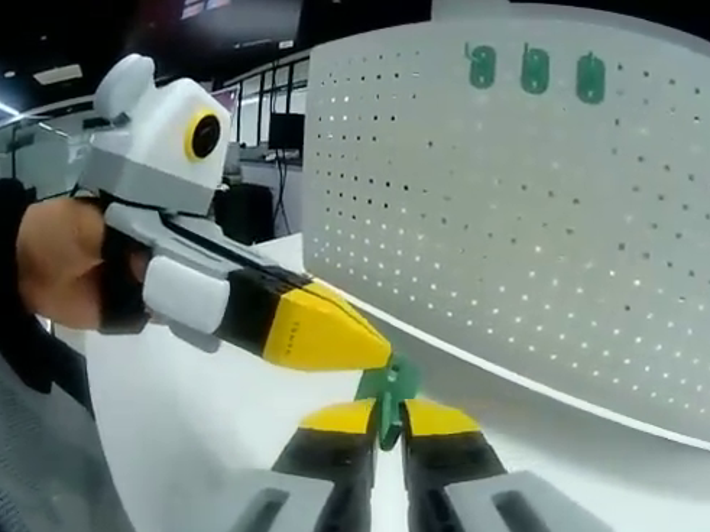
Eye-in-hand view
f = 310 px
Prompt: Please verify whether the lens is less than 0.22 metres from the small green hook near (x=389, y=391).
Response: Yes.

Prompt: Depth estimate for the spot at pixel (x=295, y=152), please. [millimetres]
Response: 2506 millimetres.

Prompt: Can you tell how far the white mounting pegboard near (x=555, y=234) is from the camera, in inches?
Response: 8.9 inches.

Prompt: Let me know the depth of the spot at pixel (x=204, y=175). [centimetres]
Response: 14.3 centimetres.

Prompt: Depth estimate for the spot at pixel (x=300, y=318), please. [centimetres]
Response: 10.3 centimetres.

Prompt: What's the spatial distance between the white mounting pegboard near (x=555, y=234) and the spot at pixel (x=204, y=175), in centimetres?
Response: 27.1 centimetres.

